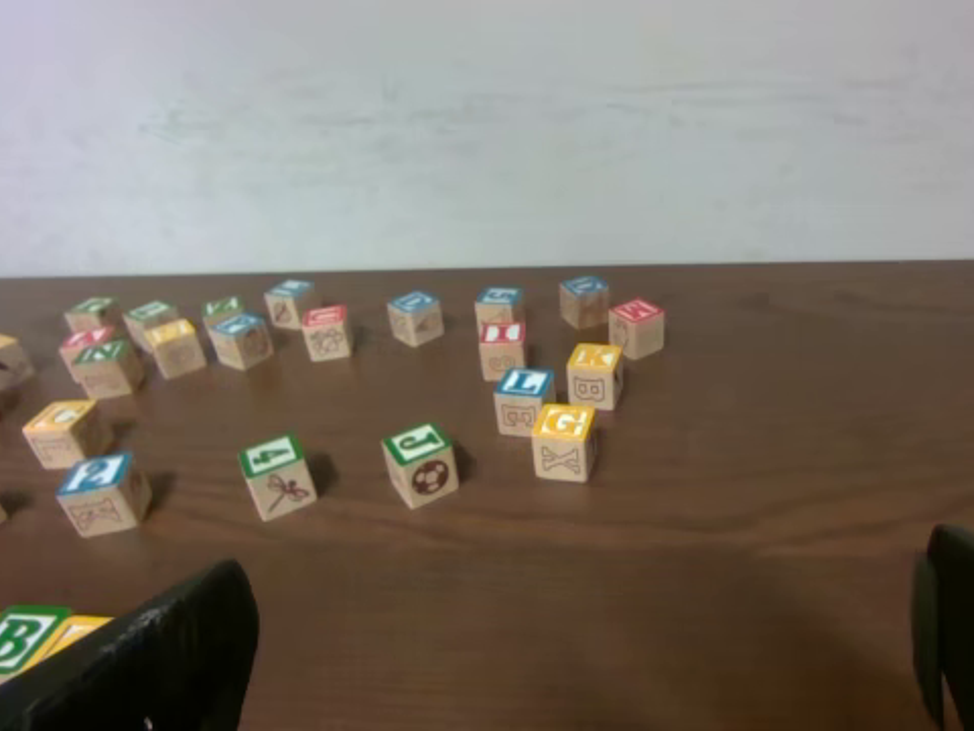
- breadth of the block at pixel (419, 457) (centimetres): 3.3
